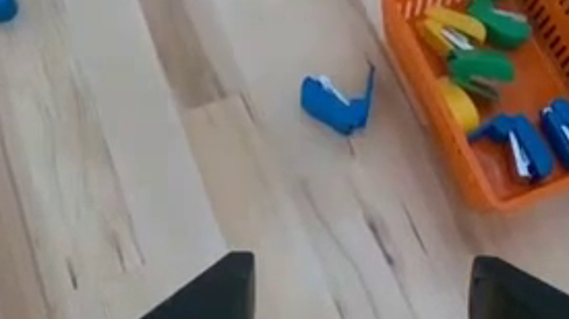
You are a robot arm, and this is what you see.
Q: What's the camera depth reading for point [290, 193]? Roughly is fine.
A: 38 centimeters
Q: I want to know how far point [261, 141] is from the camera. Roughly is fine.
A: 39 centimeters
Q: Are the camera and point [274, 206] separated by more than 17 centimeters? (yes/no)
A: yes
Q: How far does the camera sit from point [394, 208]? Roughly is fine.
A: 38 centimeters
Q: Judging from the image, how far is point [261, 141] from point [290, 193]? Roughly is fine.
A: 4 centimeters
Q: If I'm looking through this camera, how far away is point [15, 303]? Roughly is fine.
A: 35 centimeters
